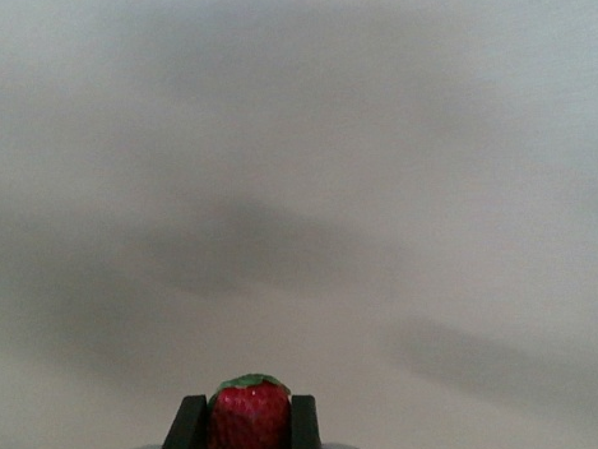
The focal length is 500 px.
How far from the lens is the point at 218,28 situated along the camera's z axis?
8.55 inches

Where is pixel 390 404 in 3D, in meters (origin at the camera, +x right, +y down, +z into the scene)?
(0.048, 0.095, 0.256)

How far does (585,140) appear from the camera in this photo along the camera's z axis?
0.634ft

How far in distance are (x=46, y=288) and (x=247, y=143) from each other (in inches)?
6.57

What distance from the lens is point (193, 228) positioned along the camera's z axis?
0.255m

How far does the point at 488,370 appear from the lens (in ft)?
0.774

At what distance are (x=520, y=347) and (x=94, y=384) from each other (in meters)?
0.256

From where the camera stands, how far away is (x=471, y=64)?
195 millimetres

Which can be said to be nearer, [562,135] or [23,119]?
[562,135]

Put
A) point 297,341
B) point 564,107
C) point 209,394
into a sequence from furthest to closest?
point 209,394 > point 297,341 > point 564,107

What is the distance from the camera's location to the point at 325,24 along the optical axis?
0.205 metres

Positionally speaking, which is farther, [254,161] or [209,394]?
[209,394]

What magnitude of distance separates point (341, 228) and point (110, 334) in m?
0.163

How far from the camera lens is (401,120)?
0.209m

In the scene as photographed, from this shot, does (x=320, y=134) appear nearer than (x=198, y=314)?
Yes

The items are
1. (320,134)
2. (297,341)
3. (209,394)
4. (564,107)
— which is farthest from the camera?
(209,394)

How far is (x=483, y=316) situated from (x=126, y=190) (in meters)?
0.188

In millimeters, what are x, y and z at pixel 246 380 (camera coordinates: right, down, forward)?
(-16, 49, 152)

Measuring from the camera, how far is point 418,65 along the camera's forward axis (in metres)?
0.200

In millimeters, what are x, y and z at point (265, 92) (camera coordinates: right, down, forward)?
(-15, -58, 221)

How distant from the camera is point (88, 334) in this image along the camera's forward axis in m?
0.301

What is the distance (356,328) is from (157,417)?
0.152 metres

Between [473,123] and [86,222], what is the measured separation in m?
0.205
